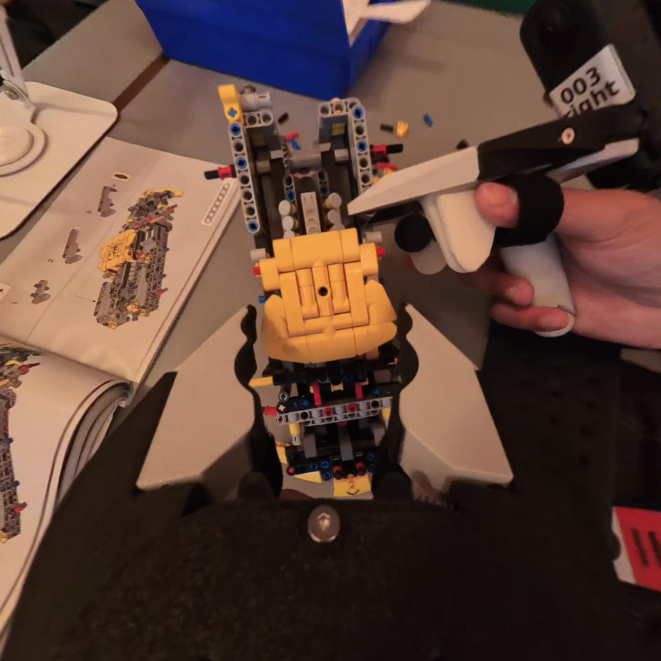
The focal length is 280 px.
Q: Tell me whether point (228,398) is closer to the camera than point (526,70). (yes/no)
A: yes
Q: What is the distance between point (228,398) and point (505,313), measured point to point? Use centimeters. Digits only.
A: 19.4
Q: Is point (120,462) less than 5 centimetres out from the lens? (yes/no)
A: no
